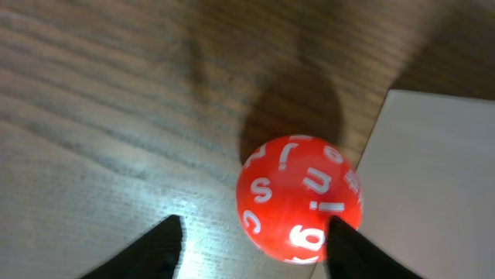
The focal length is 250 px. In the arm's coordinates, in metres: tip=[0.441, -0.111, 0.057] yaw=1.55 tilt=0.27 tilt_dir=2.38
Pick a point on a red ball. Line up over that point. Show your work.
Red ball: at (299, 187)
Where the gripper would land: (239, 203)
Gap right in the image: about 0.023 m
Gap up in the image: about 0.012 m
Image right, in the arm's axes = (cos(yaw), sin(yaw)) = (cos(1.55), sin(1.55)) = (0.021, 1.000)
Image up, in the arm's axes = (-sin(yaw), cos(yaw)) = (-1.000, 0.021)
Move = gap right * image right + gap up * image up = 0.023 * (0.021, 1.000) + 0.012 * (-1.000, 0.021) = (-0.012, 0.023) m
New position = tip + move = (0.441, -0.111) + (-0.012, 0.023) = (0.429, -0.088) m
Distance to move = sqrt((-0.012)^2 + 0.023^2) = 0.026 m
Lined up to begin with (within 0.02 m)? 0.026 >= 0.02, so no
